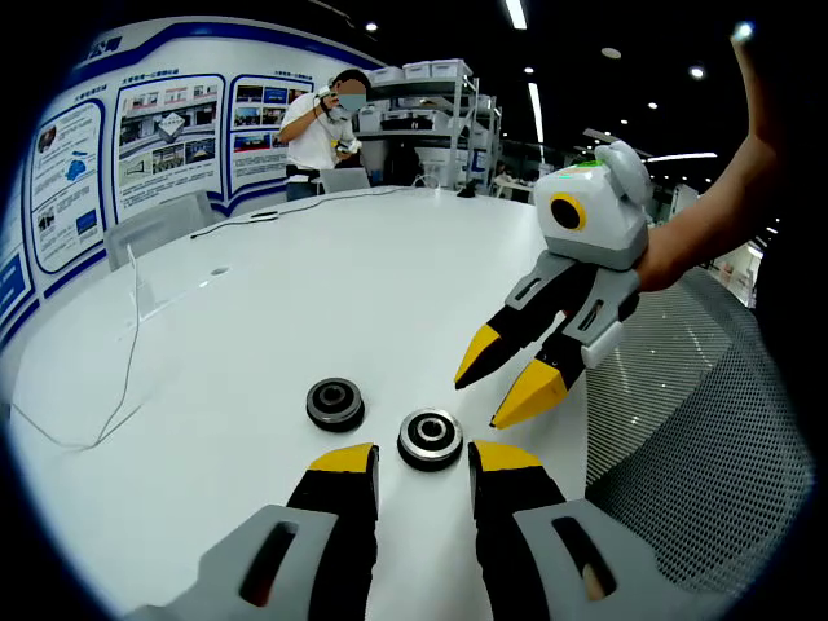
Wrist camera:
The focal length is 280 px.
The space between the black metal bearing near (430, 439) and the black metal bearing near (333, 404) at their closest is 34 mm.
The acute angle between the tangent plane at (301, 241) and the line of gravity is 90°.
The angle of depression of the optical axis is 31°.
